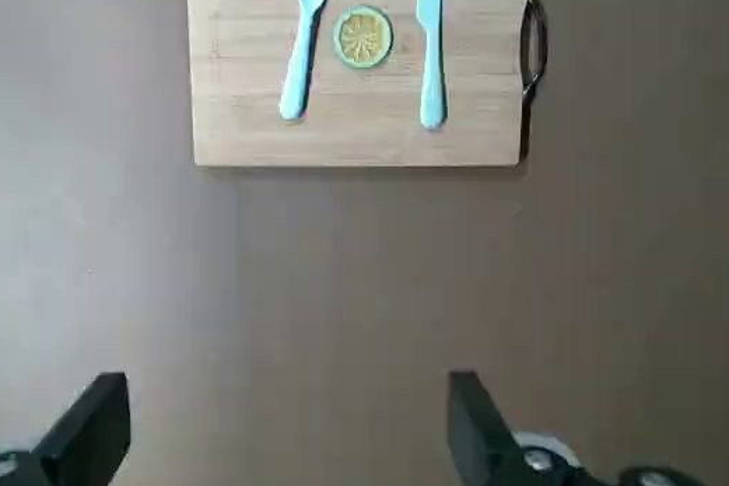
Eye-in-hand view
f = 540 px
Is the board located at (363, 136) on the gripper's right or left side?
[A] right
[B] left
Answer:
[A] right
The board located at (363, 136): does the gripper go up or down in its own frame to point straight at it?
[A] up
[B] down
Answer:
[A] up
